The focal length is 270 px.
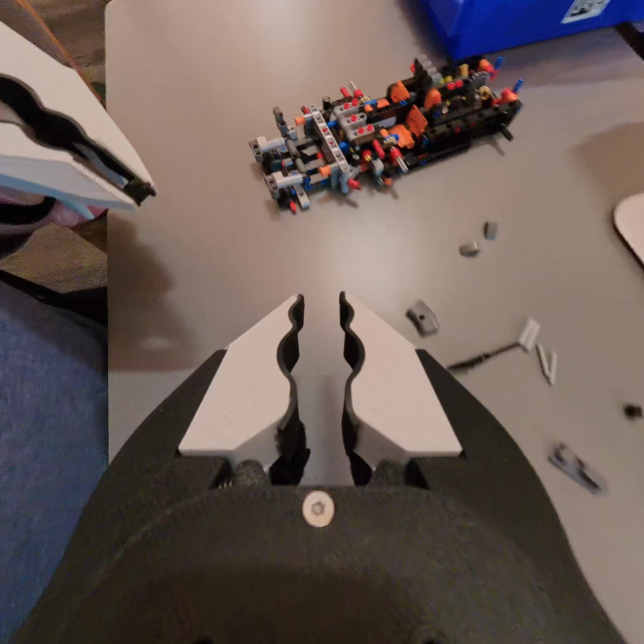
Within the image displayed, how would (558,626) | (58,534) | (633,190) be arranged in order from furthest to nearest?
(633,190) → (58,534) → (558,626)

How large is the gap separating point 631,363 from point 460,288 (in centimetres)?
13.3

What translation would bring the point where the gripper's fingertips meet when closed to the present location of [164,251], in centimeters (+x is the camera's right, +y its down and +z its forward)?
(-14.6, -5.0, 9.6)

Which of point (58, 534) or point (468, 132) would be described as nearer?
point (58, 534)

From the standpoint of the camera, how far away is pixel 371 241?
243mm

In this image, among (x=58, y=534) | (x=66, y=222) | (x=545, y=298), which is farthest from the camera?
(x=545, y=298)

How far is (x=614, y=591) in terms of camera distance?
0.541 ft

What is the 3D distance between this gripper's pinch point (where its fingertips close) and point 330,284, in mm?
83

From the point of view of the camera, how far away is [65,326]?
8.96 inches

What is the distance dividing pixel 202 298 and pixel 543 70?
431 mm

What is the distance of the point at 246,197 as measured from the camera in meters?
0.263

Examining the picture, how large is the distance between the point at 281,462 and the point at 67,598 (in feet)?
0.531

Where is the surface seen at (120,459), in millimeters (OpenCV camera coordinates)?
(-45, 31, 61)

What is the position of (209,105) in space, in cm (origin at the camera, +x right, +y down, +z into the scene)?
(-12.5, -24.1, 30.1)

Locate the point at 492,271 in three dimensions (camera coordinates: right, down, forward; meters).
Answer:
(0.145, -0.043, 0.230)

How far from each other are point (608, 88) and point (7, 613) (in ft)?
2.031

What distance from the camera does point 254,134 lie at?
28.5 centimetres

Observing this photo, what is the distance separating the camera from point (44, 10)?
164.0cm

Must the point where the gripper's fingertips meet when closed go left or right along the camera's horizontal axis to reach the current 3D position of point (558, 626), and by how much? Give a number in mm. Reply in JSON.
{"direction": "right", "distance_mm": 32}

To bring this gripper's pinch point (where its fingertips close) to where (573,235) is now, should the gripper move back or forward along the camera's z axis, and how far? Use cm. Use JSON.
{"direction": "forward", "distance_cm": 8.3}

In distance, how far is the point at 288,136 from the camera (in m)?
0.258

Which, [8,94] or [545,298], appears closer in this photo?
[8,94]

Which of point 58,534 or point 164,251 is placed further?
point 164,251

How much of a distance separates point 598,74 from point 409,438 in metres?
0.458

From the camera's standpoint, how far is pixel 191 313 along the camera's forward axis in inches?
9.07

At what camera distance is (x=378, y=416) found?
7.1cm

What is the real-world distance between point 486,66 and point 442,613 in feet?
1.293
